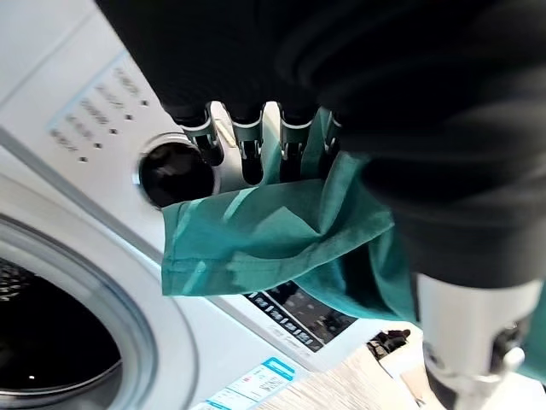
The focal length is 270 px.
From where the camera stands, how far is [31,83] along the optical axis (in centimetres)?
15.3

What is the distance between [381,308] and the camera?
19.6cm

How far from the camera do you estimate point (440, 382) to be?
84 millimetres

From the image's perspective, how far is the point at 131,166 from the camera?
187 millimetres

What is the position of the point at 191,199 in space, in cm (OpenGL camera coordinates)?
(-6.5, 1.5, -19.9)

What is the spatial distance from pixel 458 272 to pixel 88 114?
20.8cm

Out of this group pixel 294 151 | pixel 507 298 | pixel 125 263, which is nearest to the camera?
pixel 507 298

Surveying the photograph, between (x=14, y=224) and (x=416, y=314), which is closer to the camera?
(x=416, y=314)

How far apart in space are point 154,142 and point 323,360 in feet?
1.007

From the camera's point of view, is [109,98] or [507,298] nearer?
[507,298]

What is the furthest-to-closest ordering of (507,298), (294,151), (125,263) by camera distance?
(125,263)
(294,151)
(507,298)

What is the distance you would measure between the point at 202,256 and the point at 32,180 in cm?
12.5

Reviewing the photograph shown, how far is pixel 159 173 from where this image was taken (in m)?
0.189

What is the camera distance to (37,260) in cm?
20.0

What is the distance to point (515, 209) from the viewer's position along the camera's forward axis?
0.176ft

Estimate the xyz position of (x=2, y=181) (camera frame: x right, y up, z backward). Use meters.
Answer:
(-0.177, 0.024, -0.170)

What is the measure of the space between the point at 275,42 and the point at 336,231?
0.117 m

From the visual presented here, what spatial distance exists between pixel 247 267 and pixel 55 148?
14.4cm

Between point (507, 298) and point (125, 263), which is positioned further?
point (125, 263)

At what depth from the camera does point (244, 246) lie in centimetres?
16.6

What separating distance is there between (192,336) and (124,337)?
61 millimetres

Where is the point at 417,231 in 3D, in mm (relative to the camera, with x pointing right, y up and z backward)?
(34, -3, -66)

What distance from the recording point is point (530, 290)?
0.063 meters
